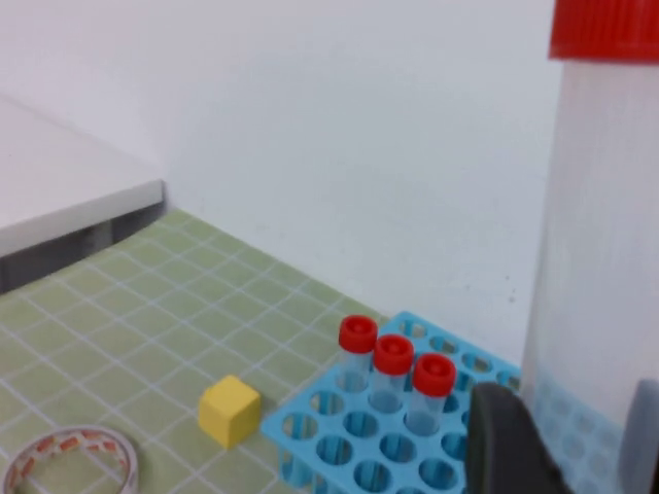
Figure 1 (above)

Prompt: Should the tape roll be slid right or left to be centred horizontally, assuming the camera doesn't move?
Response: right

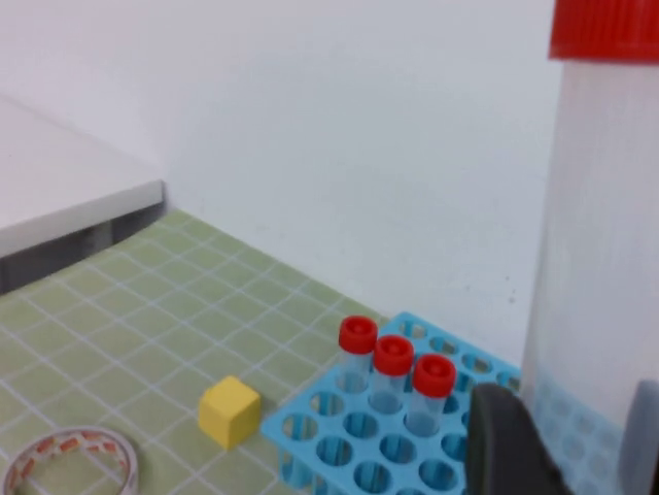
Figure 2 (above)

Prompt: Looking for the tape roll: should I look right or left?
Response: left

